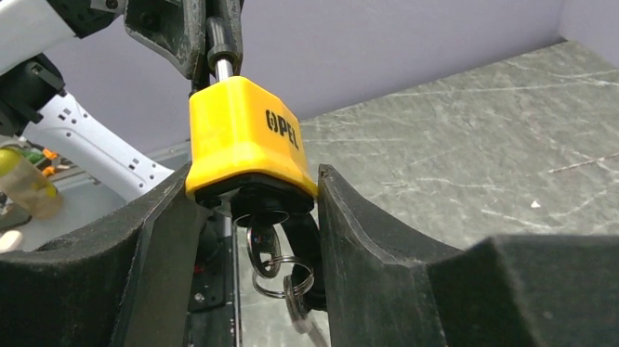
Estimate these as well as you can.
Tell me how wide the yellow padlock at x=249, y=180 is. approx. 0.038 m
